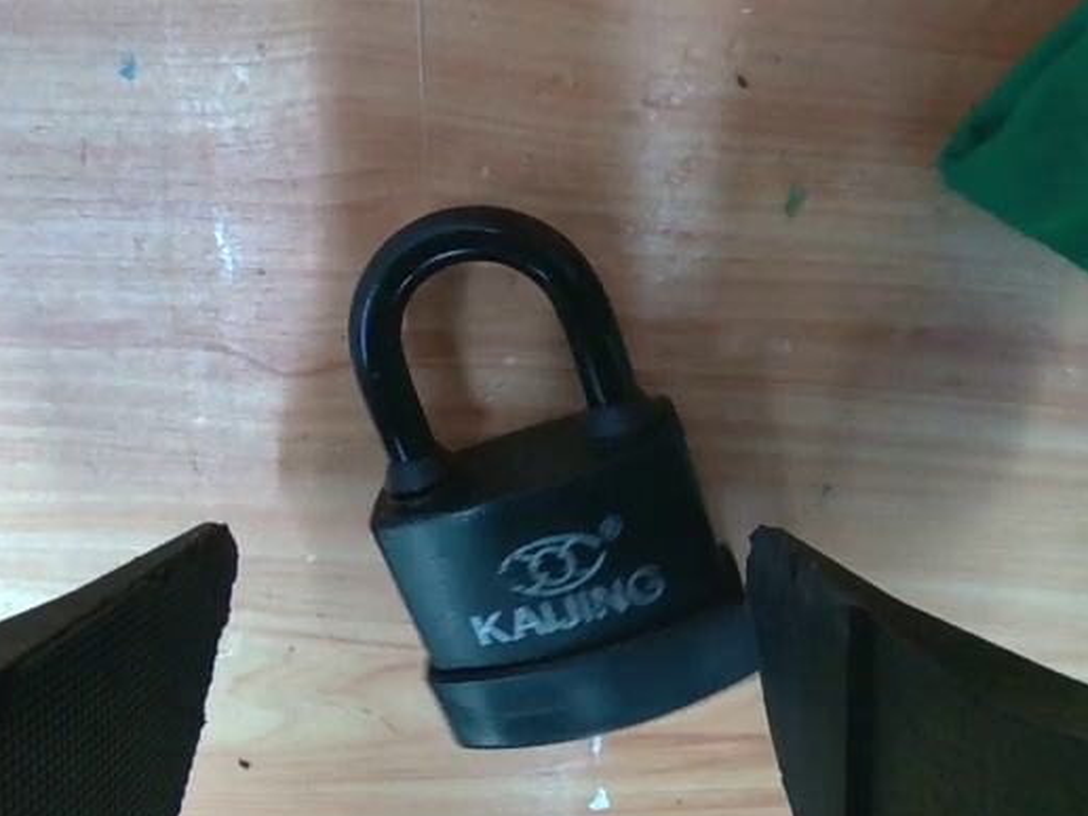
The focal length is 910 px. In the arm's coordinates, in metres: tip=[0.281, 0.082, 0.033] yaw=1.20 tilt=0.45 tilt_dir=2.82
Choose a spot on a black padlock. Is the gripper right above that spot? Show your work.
Black padlock: pixel (564, 568)
Going straight down, the gripper lands at: (491, 550)
Gap right in the picture ≈ 0.012 m
Gap up in the picture ≈ 0.003 m
Picture right, in the arm's axes = (cos(yaw), sin(yaw)) = (cos(1.20), sin(1.20)) = (0.362, 0.932)
Picture up, in the arm's axes = (-sin(yaw), cos(yaw)) = (-0.932, 0.362)
Move = gap right × picture right + gap up × picture up = 0.012 × (0.362, 0.932) + 0.003 × (-0.932, 0.362) = (0.002, 0.012) m
Goal = tip + move = (0.281, 0.082) + (0.002, 0.012) = (0.283, 0.094) m
Length of the move = √(0.002² + 0.012²) = 0.012 m
Lined up (within 0.02 m)? 0.012 < 0.02, so yes
